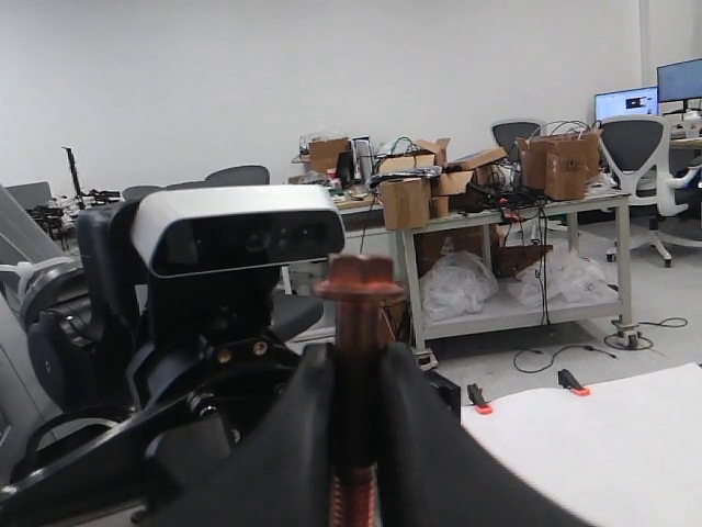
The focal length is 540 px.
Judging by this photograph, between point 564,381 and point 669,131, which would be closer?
point 564,381

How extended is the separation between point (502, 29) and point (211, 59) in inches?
75.92

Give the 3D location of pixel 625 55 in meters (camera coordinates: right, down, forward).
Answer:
(1.814, -1.245, 3.647)

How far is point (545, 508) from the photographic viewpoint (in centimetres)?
6.5

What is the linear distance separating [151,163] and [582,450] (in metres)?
3.550

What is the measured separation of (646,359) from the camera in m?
2.049

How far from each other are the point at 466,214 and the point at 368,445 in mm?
2179

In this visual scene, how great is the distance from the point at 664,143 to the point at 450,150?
1283 mm

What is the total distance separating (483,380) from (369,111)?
6.939 feet

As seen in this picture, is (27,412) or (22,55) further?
(22,55)

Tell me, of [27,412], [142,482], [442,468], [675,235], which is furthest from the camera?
[675,235]

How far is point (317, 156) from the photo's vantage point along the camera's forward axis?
11.592ft

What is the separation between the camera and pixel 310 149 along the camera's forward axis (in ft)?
11.558

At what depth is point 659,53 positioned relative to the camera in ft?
12.036

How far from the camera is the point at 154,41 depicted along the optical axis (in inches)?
136.95

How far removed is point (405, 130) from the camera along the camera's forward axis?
3652 mm

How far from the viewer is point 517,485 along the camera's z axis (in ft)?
0.230

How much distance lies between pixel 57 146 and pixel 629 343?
3.550 m

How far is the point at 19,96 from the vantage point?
3.515 m

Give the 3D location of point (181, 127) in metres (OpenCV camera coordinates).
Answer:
(-1.174, -0.749, 3.598)

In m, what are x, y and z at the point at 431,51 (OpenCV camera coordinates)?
(0.493, -1.250, 3.561)

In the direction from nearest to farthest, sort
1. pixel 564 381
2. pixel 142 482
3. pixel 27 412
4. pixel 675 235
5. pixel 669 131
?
1. pixel 142 482
2. pixel 27 412
3. pixel 564 381
4. pixel 669 131
5. pixel 675 235

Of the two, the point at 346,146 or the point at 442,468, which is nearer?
the point at 442,468
